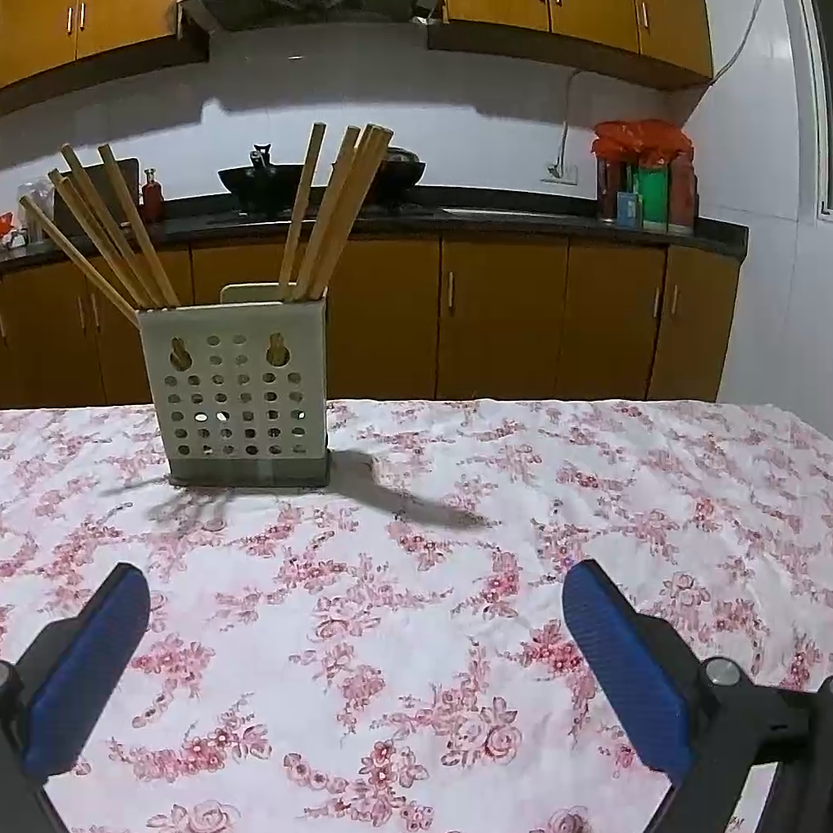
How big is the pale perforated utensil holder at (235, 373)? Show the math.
Physical span ~ 15.5 cm
Edges: (230, 286), (235, 485)
Span in the image = sqrt((235 - 230)**2 + (485 - 286)**2) = 199 px
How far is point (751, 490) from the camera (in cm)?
35.1
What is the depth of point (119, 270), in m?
0.291
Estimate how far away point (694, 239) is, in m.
1.379
